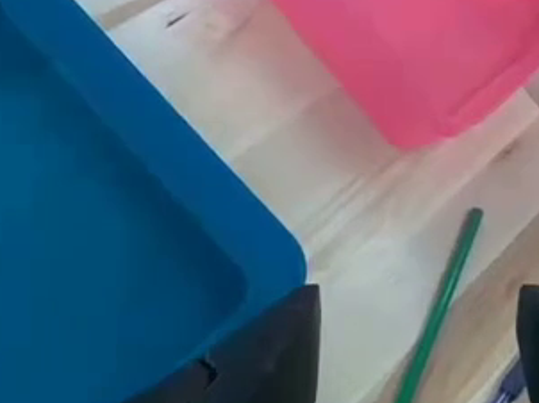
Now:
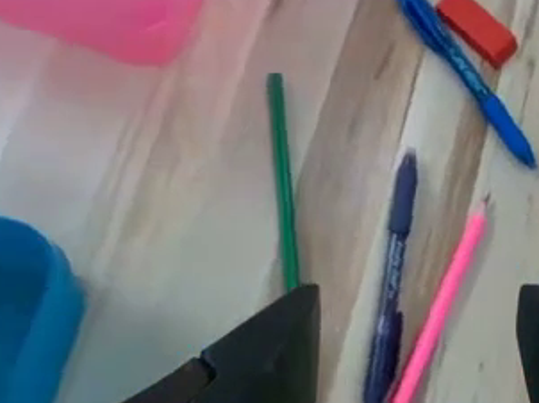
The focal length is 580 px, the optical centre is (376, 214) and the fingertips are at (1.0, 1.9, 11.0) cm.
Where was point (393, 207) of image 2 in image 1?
[514, 369]
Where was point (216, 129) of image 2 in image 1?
[416, 224]
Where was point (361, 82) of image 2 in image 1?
[534, 254]
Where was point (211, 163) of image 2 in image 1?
[399, 248]
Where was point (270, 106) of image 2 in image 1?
[462, 231]
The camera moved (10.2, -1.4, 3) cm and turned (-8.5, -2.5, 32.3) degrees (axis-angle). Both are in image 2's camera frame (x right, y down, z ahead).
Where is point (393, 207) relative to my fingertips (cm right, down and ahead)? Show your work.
Same point in image 1: (514, 369)
Lens distortion: small
Without the rotation = (514, 369) rotated by (8.5, 2.5, -32.3) degrees = (575, 182)
Disparity in x = 575 − 393 = 182 px
Pixels from centre = 575 − 376 = 199 px
Depth = (focal length × move right − pixels from centre × move ahead) / disparity = (580 × 10.2 − 199 × 3) / 182 = (5916 − 597) / 182 = 5319 / 182 = 29.2 cm
Right of the camera = (x − centre x) × depth / focal length = (393 − 376) × 29.2 / 580 = 0.9 cm
Down from the camera = (y − centre y) × depth / focal length = (207 − 214) × 29.2 / 580 = -0.4 cm
Offset = (right, down, depth) − fingertips = (0.9, -0.4, 29.2) − (1.0, 1.9, 11.0) = (-0.1, -2.3, 18.2) cm
If I closed now, would that point be between the fingertips? no
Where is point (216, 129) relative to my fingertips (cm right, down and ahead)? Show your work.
Same point in image 1: (416, 224)
Lens distortion: small
Without the rotation = (416, 224) rotated by (8.5, 2.5, -32.3) degrees = (416, 111)
Disparity in x = 416 − 216 = 200 px
Pixels from centre = 416 − 376 = 40 px
Depth = (focal length × move right − pixels from centre × move ahead) / disparity = (580 × 10.2 − 40 × 3) / 200 = (5916 − 120) / 200 = 5796 / 200 = 29.0 cm
Right of the camera = (x − centre x) × depth / focal length = (216 − 376) × 29.0 / 580 = -8.0 cm
Down from the camera = (y − centre y) × depth / focal length = (129 − 214) × 29.0 / 580 = -4.2 cm
Offset = (right, down, depth) − fingertips = (-8.0, -4.2, 29.0) − (1.0, 1.9, 11.0) = (-9.0, -6.1, 18.0) cm
If I closed now, would that point be between the fingertips? no
